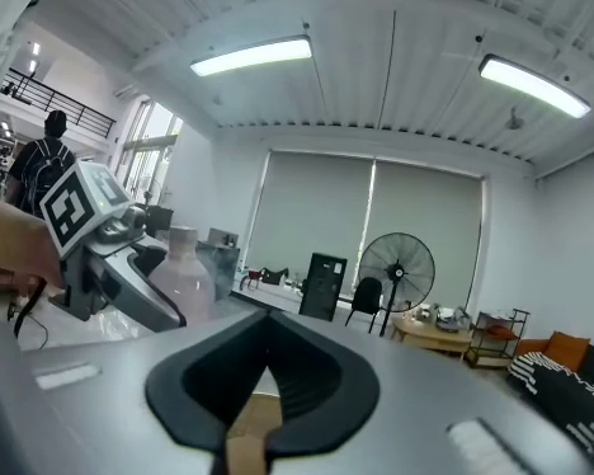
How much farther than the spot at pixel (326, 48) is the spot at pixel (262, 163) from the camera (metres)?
1.69 m
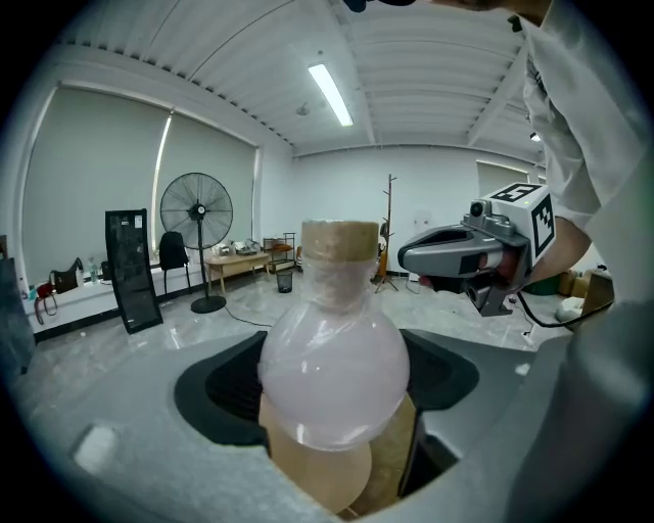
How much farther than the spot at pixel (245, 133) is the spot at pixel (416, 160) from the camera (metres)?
0.33 m
